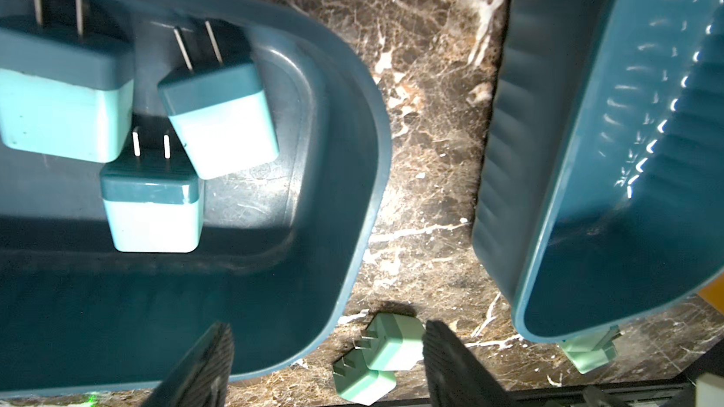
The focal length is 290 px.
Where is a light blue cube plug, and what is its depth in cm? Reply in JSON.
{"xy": [59, 75], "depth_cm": 10.5}
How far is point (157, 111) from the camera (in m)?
0.142
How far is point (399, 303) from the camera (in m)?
0.253
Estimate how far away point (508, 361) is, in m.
0.346
